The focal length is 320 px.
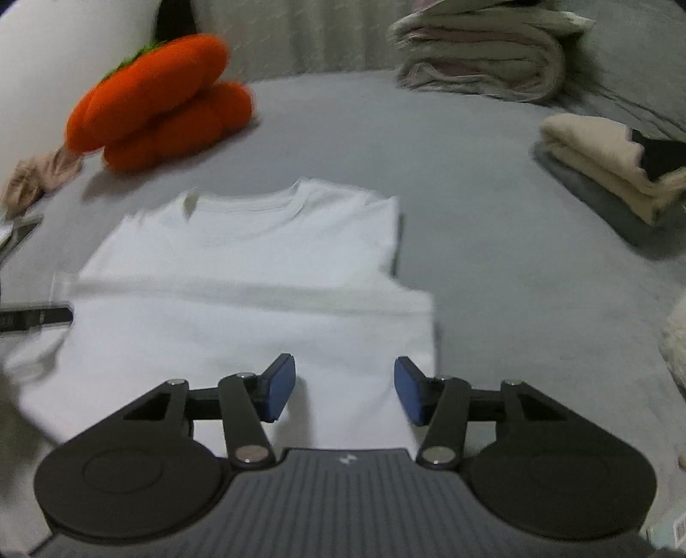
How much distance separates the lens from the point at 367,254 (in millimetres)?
244

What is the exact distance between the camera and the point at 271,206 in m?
0.315

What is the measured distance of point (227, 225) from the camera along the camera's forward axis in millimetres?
296

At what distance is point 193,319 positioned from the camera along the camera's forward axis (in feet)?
0.680

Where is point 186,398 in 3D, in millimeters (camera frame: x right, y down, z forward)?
(-45, 31, 76)

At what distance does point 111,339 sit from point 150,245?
123mm

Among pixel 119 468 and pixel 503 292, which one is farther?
pixel 503 292

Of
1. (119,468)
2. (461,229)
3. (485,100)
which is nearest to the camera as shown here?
(119,468)

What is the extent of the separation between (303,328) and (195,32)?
2208 mm

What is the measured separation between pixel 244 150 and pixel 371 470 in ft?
1.689

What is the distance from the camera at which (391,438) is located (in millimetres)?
138

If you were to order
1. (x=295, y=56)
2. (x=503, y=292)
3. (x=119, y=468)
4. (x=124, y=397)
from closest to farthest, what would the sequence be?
(x=119, y=468) → (x=124, y=397) → (x=503, y=292) → (x=295, y=56)

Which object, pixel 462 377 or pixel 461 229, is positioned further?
pixel 461 229

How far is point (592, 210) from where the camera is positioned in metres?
0.269

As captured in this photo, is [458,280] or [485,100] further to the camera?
[485,100]

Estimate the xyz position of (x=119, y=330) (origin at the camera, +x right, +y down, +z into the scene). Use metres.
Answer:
(-0.178, 0.036, 0.199)

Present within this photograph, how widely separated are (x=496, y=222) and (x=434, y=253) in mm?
82

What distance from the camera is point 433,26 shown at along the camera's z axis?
0.591 m

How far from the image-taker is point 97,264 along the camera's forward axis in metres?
0.265

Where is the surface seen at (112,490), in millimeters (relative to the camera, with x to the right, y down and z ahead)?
(-42, 37, 36)

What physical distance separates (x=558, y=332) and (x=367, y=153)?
0.333 m

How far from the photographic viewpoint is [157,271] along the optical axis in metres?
0.252

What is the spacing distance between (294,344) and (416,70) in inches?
32.88
